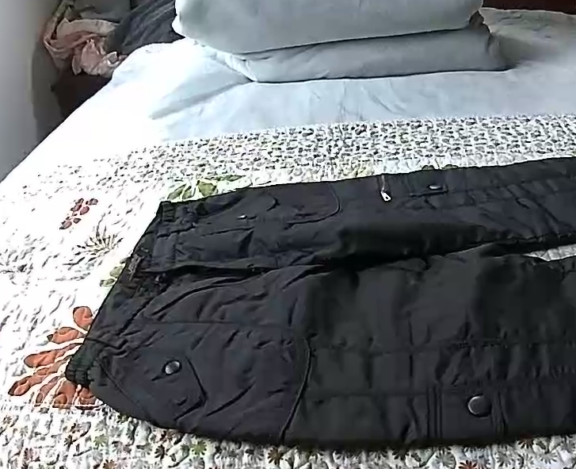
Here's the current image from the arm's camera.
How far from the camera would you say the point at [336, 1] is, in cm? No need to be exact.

102 centimeters

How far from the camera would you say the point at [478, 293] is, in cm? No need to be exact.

44 centimeters

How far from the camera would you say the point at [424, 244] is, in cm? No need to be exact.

52 centimeters

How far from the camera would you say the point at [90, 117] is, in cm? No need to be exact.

127 centimeters

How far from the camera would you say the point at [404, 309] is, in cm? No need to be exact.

45 centimeters

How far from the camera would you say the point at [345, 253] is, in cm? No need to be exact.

53 centimeters

